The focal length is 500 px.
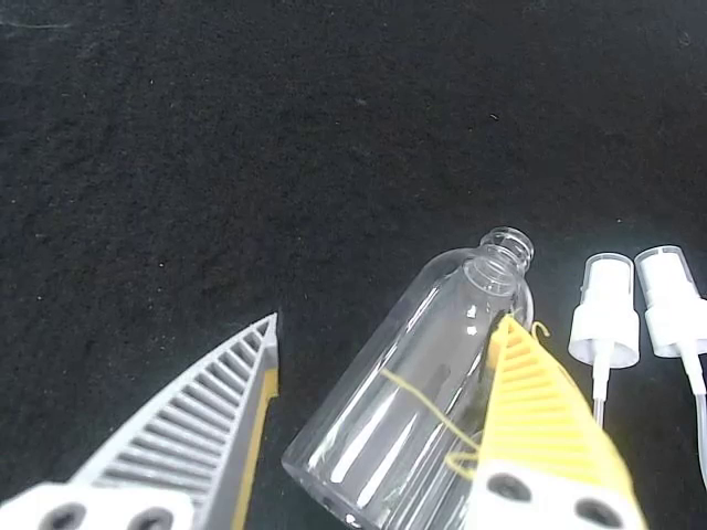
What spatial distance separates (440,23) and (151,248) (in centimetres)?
20.0

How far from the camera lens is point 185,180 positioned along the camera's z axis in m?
0.208

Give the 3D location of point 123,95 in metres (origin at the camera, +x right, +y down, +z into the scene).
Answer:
(-0.096, -0.072, 0.223)

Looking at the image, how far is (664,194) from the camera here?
9.58 inches

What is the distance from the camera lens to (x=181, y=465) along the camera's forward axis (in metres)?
0.086

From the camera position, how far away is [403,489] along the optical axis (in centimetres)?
14.5

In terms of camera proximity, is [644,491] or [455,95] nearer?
[644,491]

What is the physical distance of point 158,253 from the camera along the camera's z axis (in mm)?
190

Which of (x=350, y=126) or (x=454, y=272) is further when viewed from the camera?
(x=350, y=126)

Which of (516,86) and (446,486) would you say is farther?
(516,86)

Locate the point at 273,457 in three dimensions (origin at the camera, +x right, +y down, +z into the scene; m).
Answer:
(-0.022, 0.064, 0.163)

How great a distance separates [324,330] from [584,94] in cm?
19.8

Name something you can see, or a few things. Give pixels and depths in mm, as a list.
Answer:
- uncapped bottle (426, 363): 164 mm

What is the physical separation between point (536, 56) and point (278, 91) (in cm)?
14.7

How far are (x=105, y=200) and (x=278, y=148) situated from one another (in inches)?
2.92

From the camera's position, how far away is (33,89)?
216 mm

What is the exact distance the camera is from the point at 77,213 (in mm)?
192

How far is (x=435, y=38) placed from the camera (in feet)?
0.895
